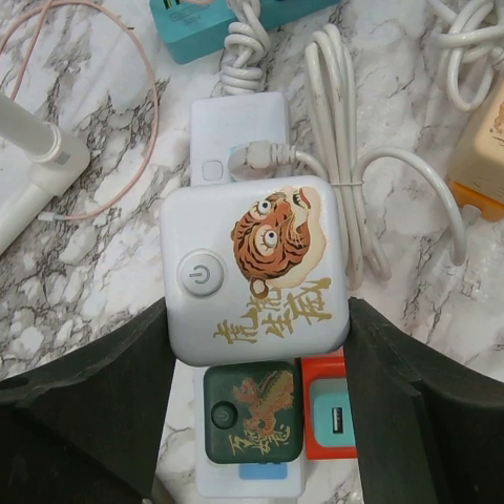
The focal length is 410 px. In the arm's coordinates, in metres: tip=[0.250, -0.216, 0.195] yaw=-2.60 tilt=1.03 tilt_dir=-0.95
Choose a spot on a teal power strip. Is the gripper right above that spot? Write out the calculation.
Teal power strip: pixel (192, 30)
Where the gripper would land: (265, 308)
Gap right in the image ~ -0.087 m
Gap up in the image ~ 0.228 m
Image right, in the arm's axes = (cos(yaw), sin(yaw)) = (cos(-2.60), sin(-2.60)) = (-0.857, -0.516)
Image up, in the arm's axes = (-sin(yaw), cos(yaw)) = (0.516, -0.857)
Move = gap right * image right + gap up * image up = -0.087 * (-0.857, -0.516) + 0.228 * (0.516, -0.857) = (0.192, -0.151) m
Goal = tip + move = (0.250, -0.216) + (0.192, -0.151) = (0.442, -0.367) m
Distance to move = sqrt(0.192**2 + (-0.151)**2) = 0.244 m
Lined up (within 0.02 m)? 0.244 >= 0.02, so no
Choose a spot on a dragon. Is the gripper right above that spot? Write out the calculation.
Dragon: pixel (267, 398)
Where the gripper would land: (265, 308)
Gap right in the image ~ -0.015 m
Gap up in the image ~ -0.048 m
Image right, in the arm's axes = (cos(yaw), sin(yaw)) = (cos(-2.60), sin(-2.60)) = (-0.857, -0.516)
Image up, in the arm's axes = (-sin(yaw), cos(yaw)) = (0.516, -0.857)
Move = gap right * image right + gap up * image up = -0.015 * (-0.857, -0.516) + (-0.048) * (0.516, -0.857) = (-0.012, 0.049) m
Goal = tip + move = (0.250, -0.216) + (-0.012, 0.049) = (0.238, -0.167) m
Distance to move = sqrt((-0.012)**2 + 0.049**2) = 0.050 m
Lined up (within 0.02 m)? 0.050 >= 0.02, so no
